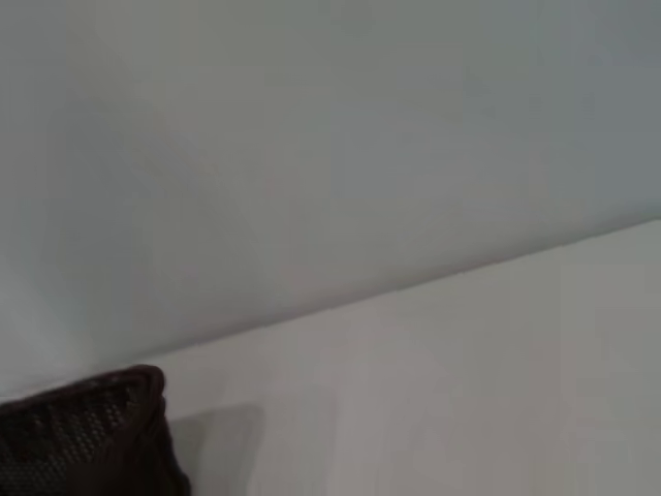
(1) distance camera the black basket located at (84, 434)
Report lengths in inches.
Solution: 19.9
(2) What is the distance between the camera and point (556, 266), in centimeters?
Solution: 51.0
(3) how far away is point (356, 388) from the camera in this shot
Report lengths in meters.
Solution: 0.501
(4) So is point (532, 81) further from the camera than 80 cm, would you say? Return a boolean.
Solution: false
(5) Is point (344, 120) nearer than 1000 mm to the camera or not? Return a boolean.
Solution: true
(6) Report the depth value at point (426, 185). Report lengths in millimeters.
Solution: 525
